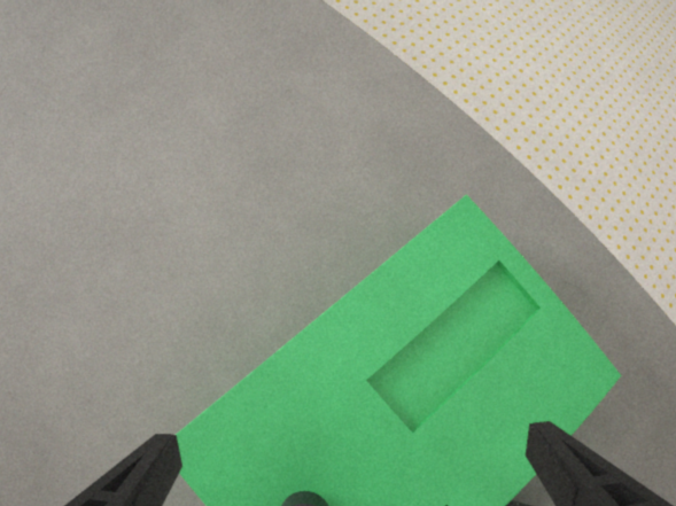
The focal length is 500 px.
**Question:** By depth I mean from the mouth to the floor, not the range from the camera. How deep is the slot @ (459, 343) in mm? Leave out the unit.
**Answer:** 5

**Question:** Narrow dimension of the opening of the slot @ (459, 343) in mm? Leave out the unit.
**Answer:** 28

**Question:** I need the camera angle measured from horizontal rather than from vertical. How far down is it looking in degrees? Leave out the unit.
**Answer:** 73

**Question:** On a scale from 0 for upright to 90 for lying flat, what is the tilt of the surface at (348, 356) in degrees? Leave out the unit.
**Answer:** 90

